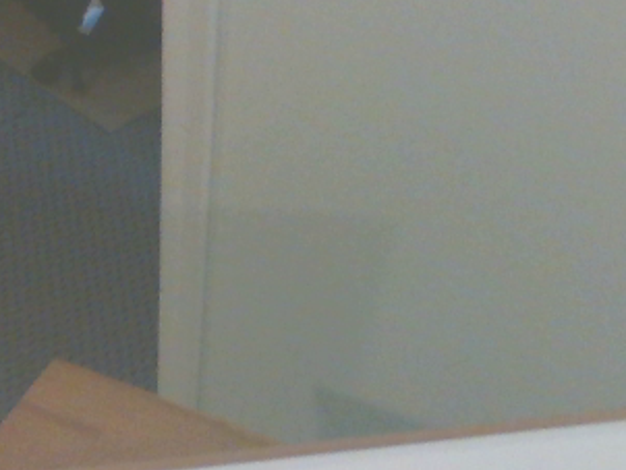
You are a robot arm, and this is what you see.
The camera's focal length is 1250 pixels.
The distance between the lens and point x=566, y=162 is 37.9 inches.
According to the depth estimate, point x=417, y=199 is 41.1 inches from the camera.
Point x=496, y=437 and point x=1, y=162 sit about 70.3 inches from each other.
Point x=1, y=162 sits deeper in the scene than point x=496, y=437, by 65.8 inches.
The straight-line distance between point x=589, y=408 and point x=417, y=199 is 10.0 inches.
